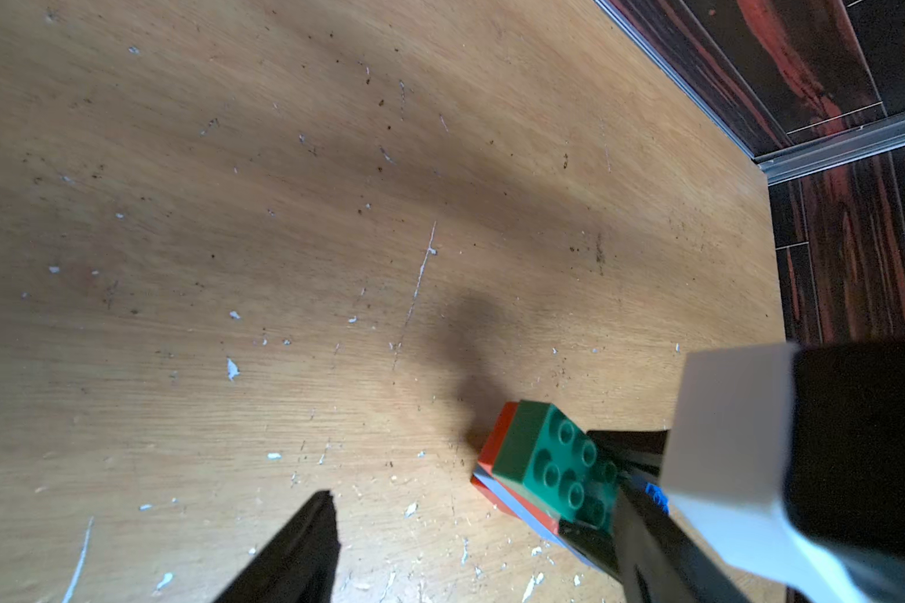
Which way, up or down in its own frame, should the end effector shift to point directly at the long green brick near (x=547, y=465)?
down
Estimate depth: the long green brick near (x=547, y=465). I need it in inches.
6.4
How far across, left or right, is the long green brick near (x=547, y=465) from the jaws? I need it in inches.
1.3 right
